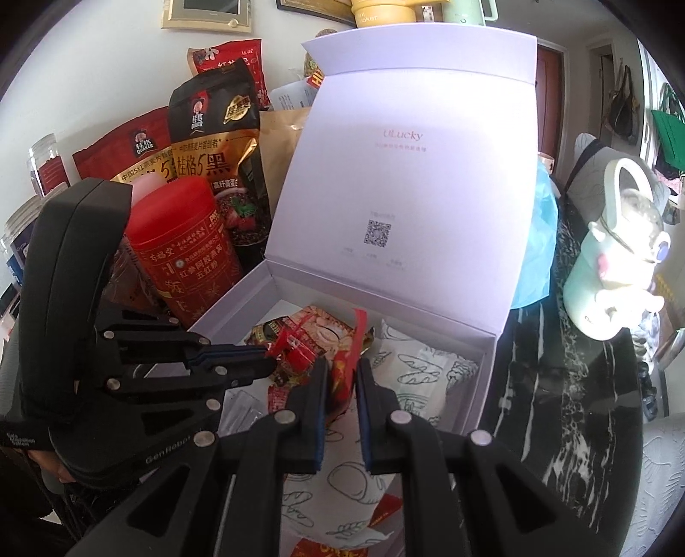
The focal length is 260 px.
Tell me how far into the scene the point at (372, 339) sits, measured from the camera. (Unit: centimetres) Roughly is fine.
21 centimetres
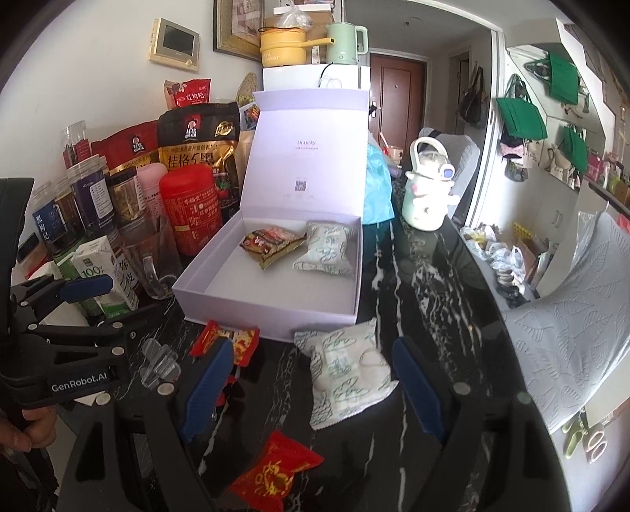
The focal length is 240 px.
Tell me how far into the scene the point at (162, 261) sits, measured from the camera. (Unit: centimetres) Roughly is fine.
29 centimetres
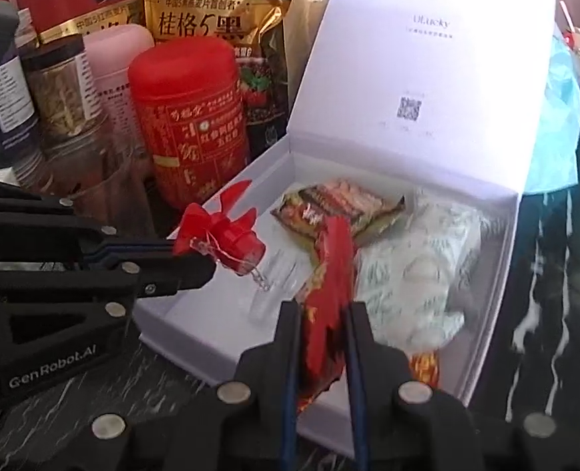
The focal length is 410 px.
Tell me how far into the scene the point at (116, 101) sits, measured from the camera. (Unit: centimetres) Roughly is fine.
37 centimetres
